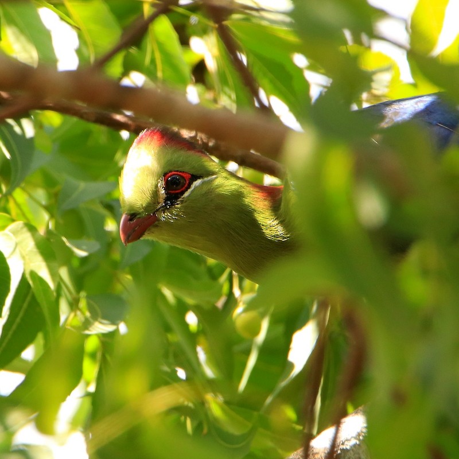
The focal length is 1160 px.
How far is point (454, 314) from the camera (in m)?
0.375
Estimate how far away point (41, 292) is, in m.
0.588
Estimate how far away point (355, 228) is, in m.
0.364
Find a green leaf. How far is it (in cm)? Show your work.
Position in the image: (39, 271)
Edge pixels: (24, 223), (51, 337)
Size in the image = sqrt((51 - 24)**2 + (337 - 223)**2) = 117 px
Actual size ~ 6.0 cm
Depth = focal length * actual size / size in the image = 1160 * 6.0 / 117 = 59.5 cm
